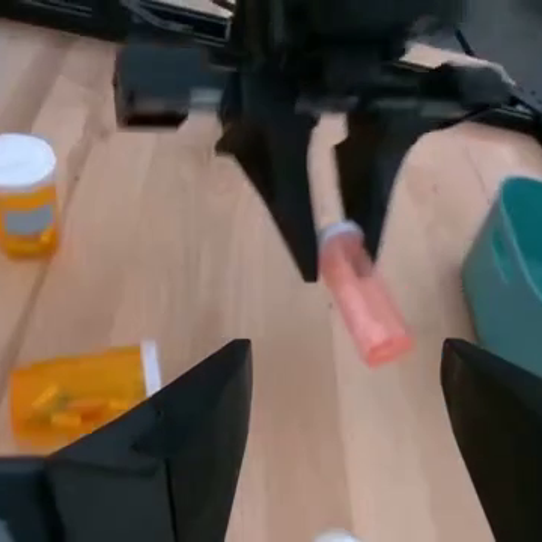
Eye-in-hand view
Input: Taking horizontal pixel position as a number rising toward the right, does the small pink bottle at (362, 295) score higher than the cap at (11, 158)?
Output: yes
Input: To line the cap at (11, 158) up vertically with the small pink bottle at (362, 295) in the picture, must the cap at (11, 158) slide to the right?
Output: yes
